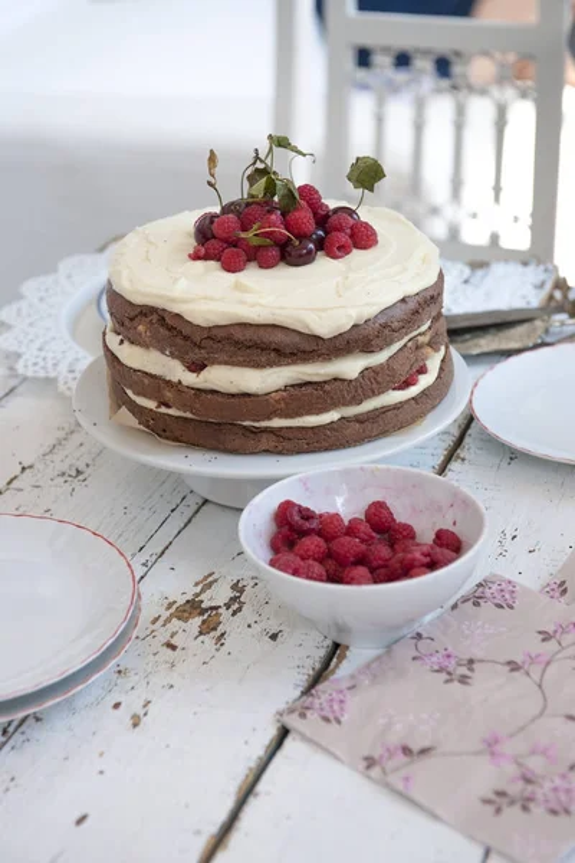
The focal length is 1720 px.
(1) Give an estimate of the overall length of the chocolate layer cake at (276, 340). Report lengths in cm.
Solution: 22.2 cm
(2) How long would a straight line from the chocolate sponge layer at (292, 435) to the chocolate layer cake at (276, 340) be? Report lengths in cm.
Solution: 6.8 cm
(3) Please, the length of the white cake stand at (246, 469)? Report lengths in cm.
Solution: 24.6 cm
(4) How much is the distance from the white cake stand at (246, 469) to the green leaf sprig at (270, 177)? Report lengths in cm.
Solution: 19.6 cm
